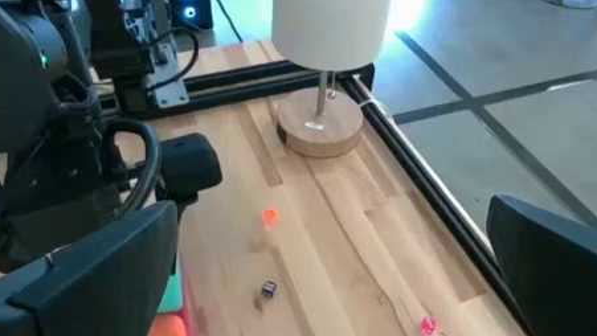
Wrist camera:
Input: Please report the distance between the lens and pixel [445, 303]. Round it.
Output: 21 inches.
Input: depth of pixel [315, 163]
Round it.
Output: 26 inches.
Input: Checking: how far is pixel [444, 304] from my camera right now? Round it.
Output: 20 inches.
Input: Distance, pixel [445, 303] to pixel [366, 42]? Round it.
Output: 13 inches.
